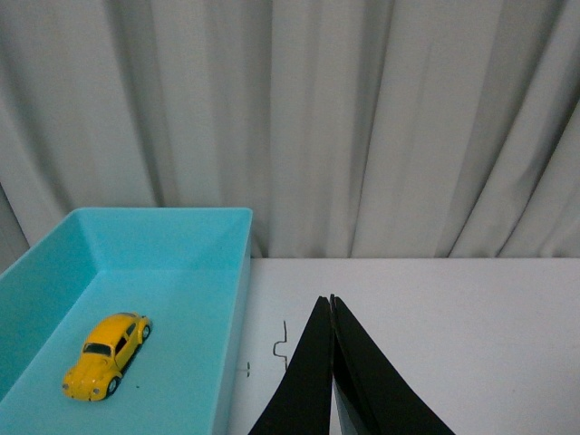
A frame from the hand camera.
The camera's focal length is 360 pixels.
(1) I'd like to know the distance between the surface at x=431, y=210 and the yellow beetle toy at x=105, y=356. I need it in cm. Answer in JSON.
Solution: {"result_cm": 43.4}
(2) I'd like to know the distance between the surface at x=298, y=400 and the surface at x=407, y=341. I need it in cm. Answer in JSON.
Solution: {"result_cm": 40.5}
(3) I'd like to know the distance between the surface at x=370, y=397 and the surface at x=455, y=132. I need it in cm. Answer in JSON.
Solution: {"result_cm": 43.5}
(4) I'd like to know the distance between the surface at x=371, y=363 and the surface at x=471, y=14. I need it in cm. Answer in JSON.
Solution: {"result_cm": 41.0}
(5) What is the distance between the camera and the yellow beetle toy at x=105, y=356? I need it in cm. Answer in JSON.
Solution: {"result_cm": 34.9}
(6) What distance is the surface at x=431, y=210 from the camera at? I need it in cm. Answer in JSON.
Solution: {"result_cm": 50.4}
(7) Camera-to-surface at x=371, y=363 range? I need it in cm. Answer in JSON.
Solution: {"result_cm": 7.2}
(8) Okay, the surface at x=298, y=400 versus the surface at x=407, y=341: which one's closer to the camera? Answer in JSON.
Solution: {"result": "surface at x=298, y=400"}
